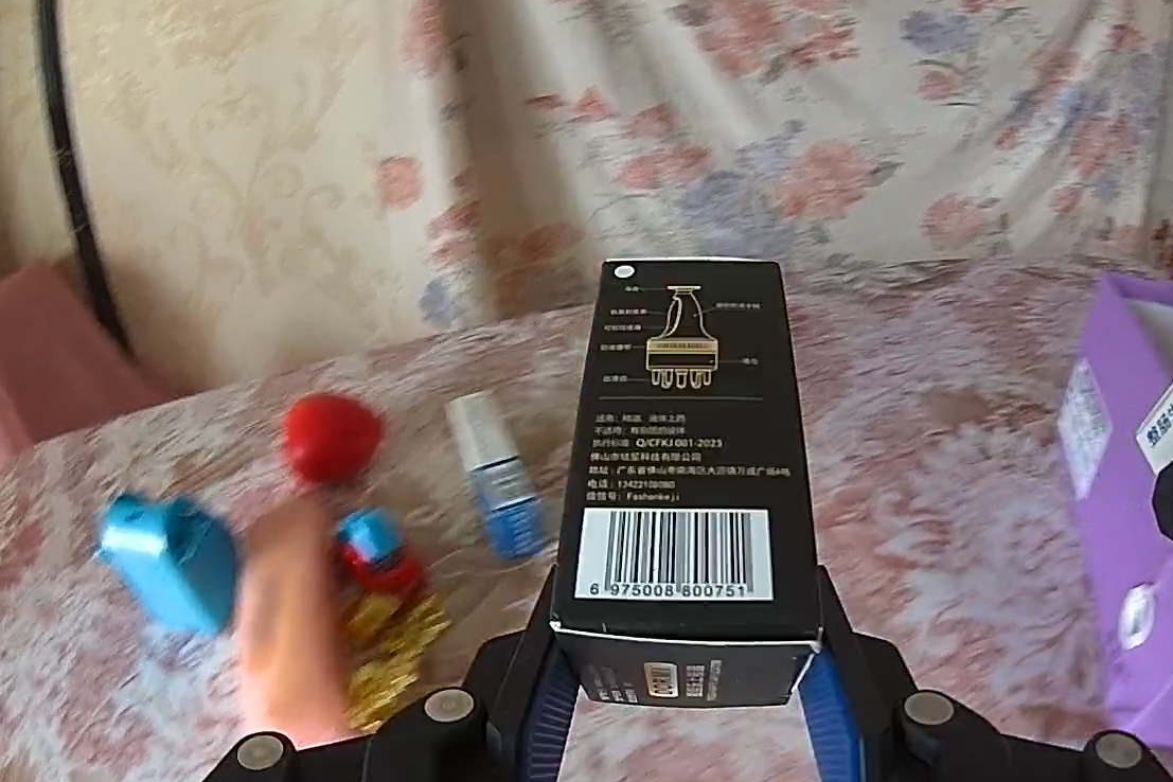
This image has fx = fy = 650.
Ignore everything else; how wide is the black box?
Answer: 37mm
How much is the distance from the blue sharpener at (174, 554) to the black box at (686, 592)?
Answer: Roughly 286mm.
